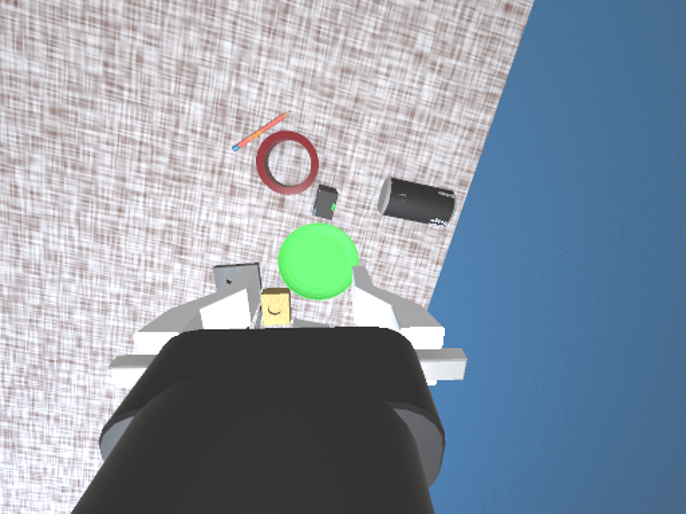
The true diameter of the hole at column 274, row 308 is 2.6 cm.
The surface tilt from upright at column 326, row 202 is 90 deg.
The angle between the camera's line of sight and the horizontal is 73 deg.
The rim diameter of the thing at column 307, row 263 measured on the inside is 14.8 cm.
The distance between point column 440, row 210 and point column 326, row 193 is 20.1 cm.
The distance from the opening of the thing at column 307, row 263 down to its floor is 0.9 cm.
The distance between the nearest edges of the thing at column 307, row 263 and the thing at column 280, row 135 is 6.0 cm.
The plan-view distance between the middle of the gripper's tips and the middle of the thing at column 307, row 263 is 12.9 cm.
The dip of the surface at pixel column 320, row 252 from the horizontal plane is 0 deg.
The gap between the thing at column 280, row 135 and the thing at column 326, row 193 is 1.1 cm.
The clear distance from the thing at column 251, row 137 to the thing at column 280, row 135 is 1.4 cm.
